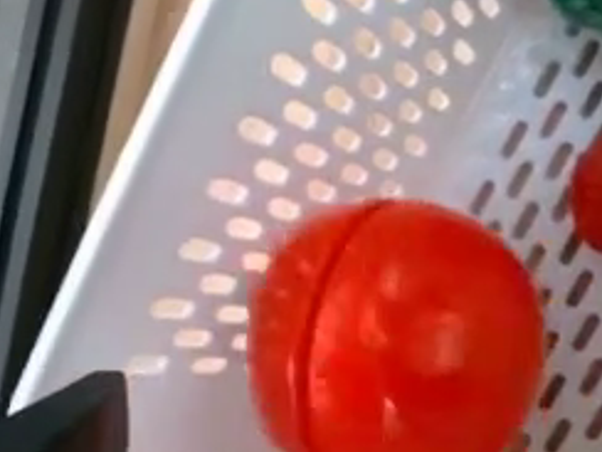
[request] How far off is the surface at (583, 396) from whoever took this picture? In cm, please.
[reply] 17.8 cm.
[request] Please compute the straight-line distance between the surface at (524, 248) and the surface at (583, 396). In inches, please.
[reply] 1.5 in.
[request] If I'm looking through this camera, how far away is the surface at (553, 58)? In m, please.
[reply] 0.195 m.
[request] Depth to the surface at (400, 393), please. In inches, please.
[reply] 5.8 in.
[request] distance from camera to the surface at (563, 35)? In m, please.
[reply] 0.195 m.
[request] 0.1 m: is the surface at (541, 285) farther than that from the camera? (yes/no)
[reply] Yes.
